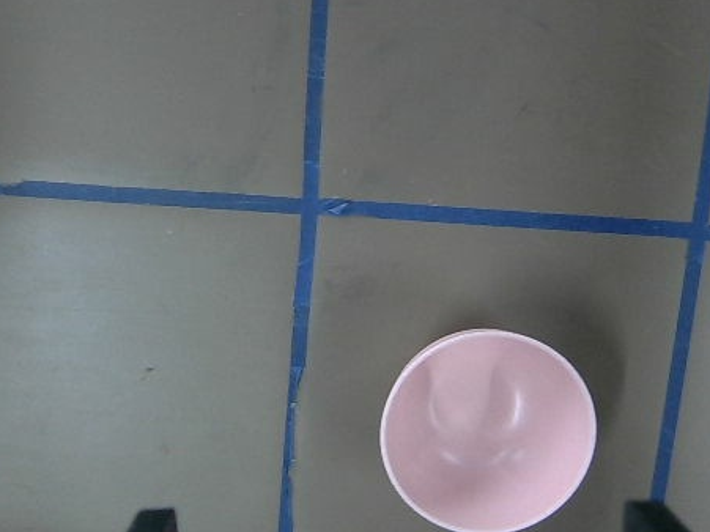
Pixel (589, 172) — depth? Close to 439 mm.
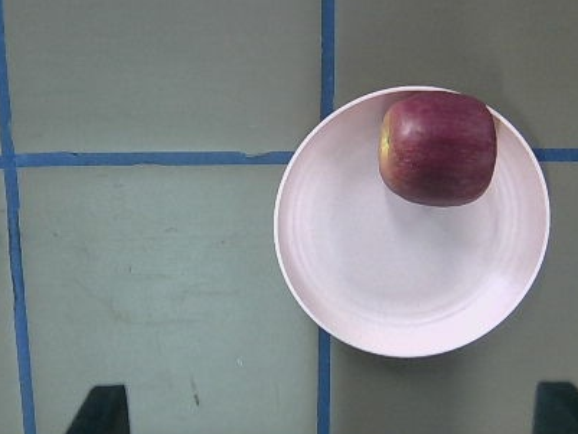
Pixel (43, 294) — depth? Close to 526 mm.
